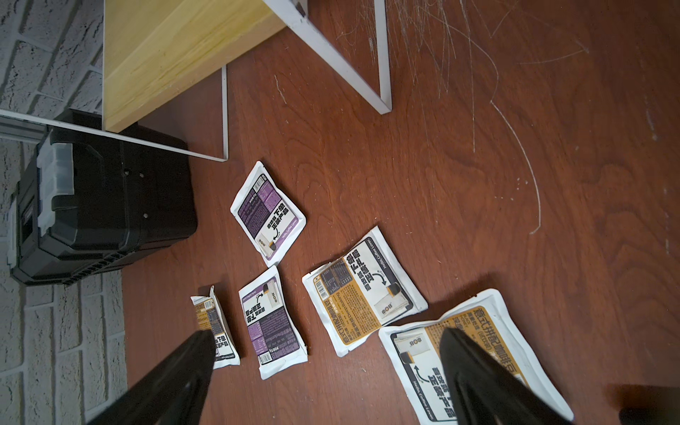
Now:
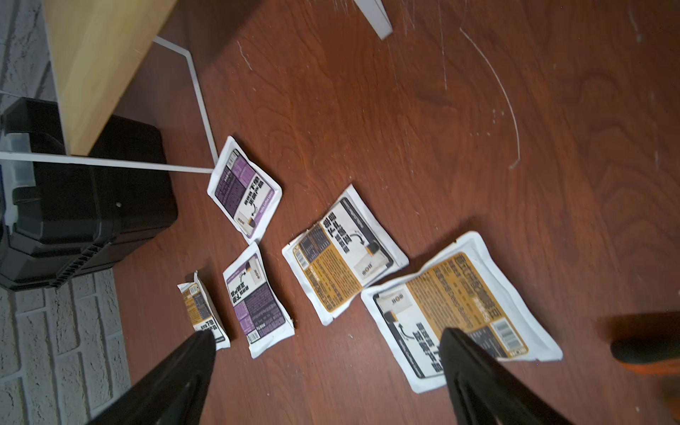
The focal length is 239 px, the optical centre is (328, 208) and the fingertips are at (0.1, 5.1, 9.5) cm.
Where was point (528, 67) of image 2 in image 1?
[553, 145]
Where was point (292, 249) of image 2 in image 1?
[313, 279]
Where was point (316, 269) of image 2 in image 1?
[335, 301]
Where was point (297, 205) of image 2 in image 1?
[320, 237]
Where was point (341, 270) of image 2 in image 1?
[361, 306]
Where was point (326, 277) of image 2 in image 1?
[345, 310]
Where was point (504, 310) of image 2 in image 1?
[519, 367]
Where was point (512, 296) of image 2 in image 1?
[527, 355]
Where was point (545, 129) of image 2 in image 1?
[566, 203]
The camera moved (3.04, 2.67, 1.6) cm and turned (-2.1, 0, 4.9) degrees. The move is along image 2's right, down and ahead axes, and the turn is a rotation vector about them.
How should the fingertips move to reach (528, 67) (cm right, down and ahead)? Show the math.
In image 1: (553, 145)
Lens distortion: small, but non-square pixels can throw off triangulation
Estimated depth ~ 17.5 cm
Right of the camera ~ 14.8 cm
Down from the camera ~ -9.6 cm
From the fingertips = (right, down, depth) - fingertips = (14.8, -9.6, 17.5) - (0.1, 5.1, 9.5) = (14.7, -14.7, 8.0) cm
Between the fingers? no
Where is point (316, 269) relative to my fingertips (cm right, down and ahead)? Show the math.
In image 1: (335, 301)
Lens distortion: small
With the camera's turn undone = (335, 301) rotated by (2.1, 0, -4.9) degrees = (342, 290)
Parallax in x = 342 - 316 = 26 px
Pixels from centre = 342 - 328 = 14 px
Depth = (focal length * move right - pixels from centre * move ahead) / parallax = (239 * 3.04 - 14 * 1.6) / 26 = (726.56 - 22.4) / 26 = 704.16 / 26 = 27.1 cm
Right of the camera ~ -1.4 cm
Down from the camera ~ 6.4 cm
From the fingertips = (right, down, depth) - fingertips = (-1.4, 6.4, 27.1) - (0.1, 5.1, 9.5) = (-1.5, 1.3, 17.6) cm
Between the fingers? no
